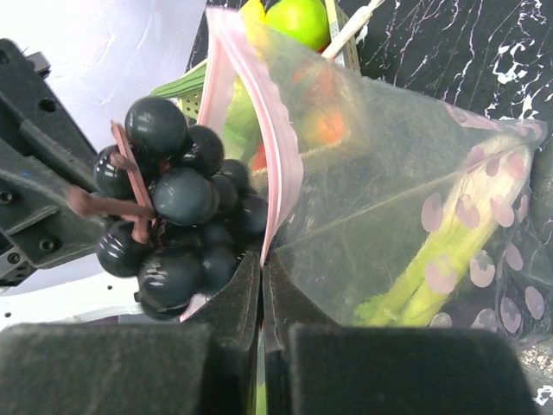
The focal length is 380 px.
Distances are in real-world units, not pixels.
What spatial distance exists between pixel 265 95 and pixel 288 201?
0.039 metres

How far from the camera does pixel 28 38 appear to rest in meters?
0.588

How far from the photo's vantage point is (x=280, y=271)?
0.122 m

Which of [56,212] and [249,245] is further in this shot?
[56,212]

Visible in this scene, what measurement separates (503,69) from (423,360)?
443 millimetres

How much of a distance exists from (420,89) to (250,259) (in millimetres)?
386

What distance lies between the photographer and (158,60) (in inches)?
29.18

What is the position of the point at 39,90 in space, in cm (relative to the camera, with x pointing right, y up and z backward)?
(-11.3, 5.6, -17.4)

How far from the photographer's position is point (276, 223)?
130mm

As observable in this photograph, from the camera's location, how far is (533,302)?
331 mm

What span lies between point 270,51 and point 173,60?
0.690 meters

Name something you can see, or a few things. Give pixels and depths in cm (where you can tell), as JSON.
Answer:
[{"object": "bag", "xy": [418, 181]}, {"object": "pinkish zipper", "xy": [266, 121]}, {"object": "grapes", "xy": [177, 203], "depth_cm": 12.5}]

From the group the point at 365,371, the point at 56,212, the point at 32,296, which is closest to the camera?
the point at 365,371

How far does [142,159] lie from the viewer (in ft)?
0.420

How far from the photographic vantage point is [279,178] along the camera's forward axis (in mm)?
130

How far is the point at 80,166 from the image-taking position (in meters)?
0.156

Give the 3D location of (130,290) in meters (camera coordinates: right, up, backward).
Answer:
(-0.195, -0.111, -0.493)

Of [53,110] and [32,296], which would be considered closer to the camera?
[53,110]
